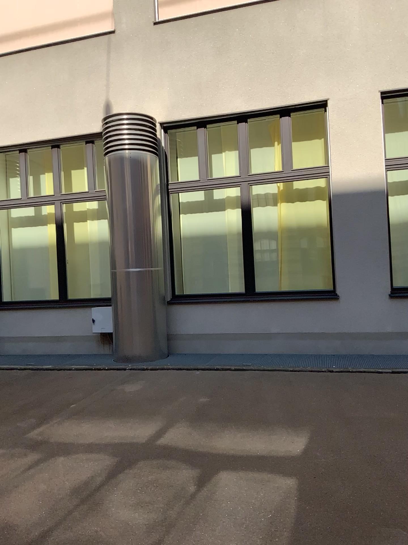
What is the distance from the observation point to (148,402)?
15.2 feet

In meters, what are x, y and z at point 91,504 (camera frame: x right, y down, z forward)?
(-0.68, 1.40, 2.71)

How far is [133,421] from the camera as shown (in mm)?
4090

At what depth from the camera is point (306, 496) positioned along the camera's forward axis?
8.85 ft

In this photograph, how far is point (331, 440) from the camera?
347 cm

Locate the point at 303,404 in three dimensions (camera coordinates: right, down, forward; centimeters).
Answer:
(95, 128, 433)

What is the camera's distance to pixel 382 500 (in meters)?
2.62

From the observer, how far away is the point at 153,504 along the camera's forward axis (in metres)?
2.68

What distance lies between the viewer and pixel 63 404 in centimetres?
471

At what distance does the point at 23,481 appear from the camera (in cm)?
307

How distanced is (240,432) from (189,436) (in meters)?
0.42

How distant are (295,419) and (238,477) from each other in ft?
3.73

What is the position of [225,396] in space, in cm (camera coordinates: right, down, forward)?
(21, 131, 473)

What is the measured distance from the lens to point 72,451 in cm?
352
